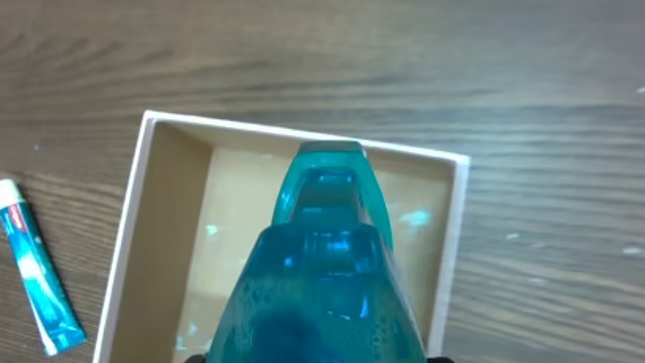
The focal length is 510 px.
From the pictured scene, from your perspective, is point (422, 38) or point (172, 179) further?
point (422, 38)

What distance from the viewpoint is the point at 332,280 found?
77 millimetres

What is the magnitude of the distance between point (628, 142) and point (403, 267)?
175mm

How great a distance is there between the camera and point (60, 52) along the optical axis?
437 mm

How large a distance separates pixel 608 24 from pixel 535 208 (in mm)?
139

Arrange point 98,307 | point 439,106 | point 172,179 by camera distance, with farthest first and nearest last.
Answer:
point 98,307, point 439,106, point 172,179

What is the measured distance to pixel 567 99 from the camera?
359 millimetres

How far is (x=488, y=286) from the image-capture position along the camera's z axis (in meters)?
0.35

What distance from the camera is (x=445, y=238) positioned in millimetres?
267

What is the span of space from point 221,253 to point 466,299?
0.599 ft

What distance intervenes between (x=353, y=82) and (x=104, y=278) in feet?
0.82

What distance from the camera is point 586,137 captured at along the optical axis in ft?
1.16

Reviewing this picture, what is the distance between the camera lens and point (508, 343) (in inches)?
13.54

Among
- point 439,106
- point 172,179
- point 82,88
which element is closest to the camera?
point 172,179

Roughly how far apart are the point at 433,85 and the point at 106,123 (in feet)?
0.87

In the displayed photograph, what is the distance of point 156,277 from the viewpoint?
33.6 centimetres

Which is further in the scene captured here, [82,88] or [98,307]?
[82,88]

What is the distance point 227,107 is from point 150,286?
152 millimetres

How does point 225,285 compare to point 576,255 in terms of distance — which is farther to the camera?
point 225,285

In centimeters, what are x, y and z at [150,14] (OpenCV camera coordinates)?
(-14.4, -13.9, 42.7)

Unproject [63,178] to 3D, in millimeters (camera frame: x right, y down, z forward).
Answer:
(-215, -3, 421)

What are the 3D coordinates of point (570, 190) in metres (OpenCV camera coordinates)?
(0.169, 0.007, 0.350)

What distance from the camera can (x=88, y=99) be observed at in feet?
1.40
